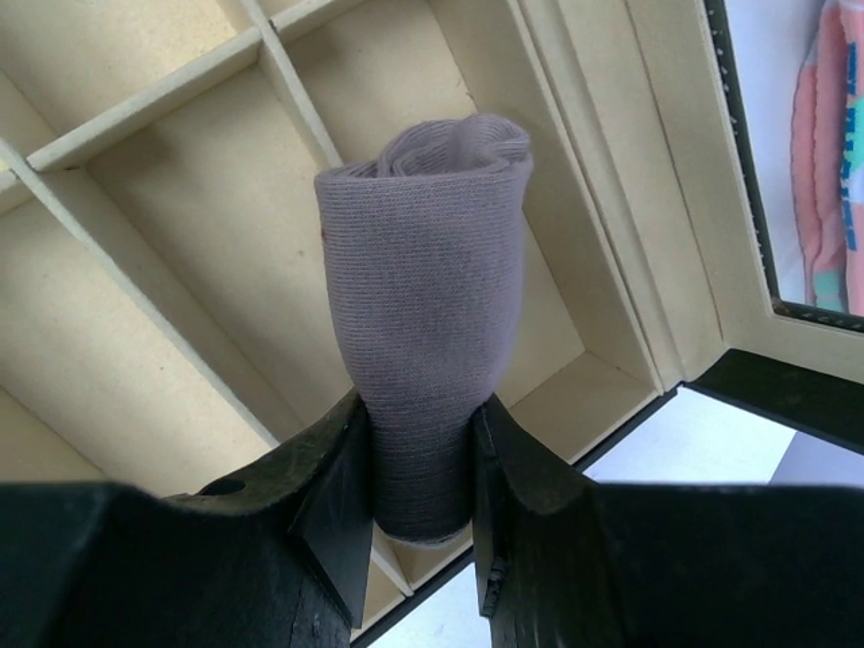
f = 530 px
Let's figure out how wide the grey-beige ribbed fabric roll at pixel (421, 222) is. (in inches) ~1.5 inches.
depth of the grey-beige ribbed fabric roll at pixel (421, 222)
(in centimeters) ~9.8 centimeters.
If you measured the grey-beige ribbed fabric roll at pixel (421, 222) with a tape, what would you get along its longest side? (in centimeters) ~9.8 centimeters.
